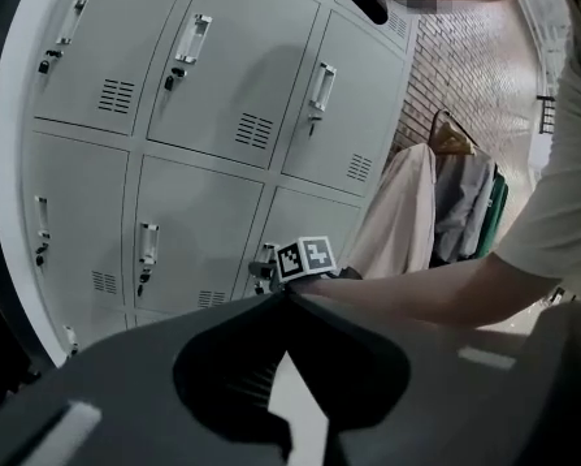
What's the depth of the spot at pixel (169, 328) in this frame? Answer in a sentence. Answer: In this image, the depth of the spot at pixel (169, 328) is roughly 2.6 inches.
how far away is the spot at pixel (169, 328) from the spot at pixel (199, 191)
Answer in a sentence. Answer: The distance separating the spot at pixel (199, 191) and the spot at pixel (169, 328) is roughly 13.4 inches.
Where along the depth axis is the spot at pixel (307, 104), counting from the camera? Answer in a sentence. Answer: Looking through the camera, the spot at pixel (307, 104) is about 14.1 inches away.
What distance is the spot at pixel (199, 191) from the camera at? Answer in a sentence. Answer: The distance from the camera to the spot at pixel (199, 191) is 14.1 inches.
